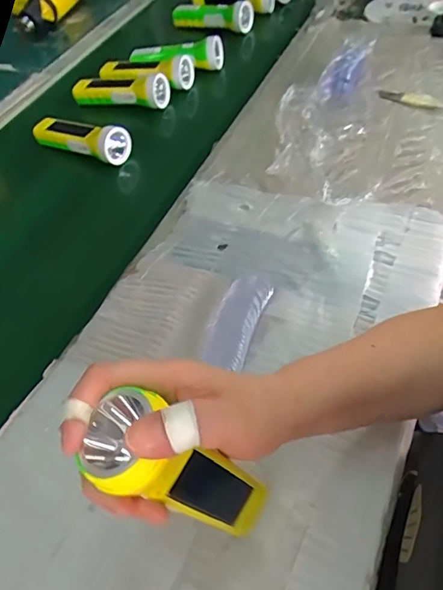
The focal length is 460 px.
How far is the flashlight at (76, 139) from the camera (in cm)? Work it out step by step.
Edge pixels: (36, 123), (131, 151)
Real span ≈ 13.7 cm
Span in the image = √((131 − 36)² + (151 − 123)²) = 99 px
Distance from the camera = focal length × real span ÷ span in the image = 460 × 13.7 ÷ 99 = 63.7 cm
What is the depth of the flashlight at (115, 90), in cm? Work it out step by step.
Edge pixels: (73, 86), (171, 92)
Real span ≈ 14.4 cm
Span in the image = √((171 − 73)² + (92 − 86)²) = 98 px
Distance from the camera = focal length × real span ÷ span in the image = 460 × 14.4 ÷ 98 = 67.6 cm
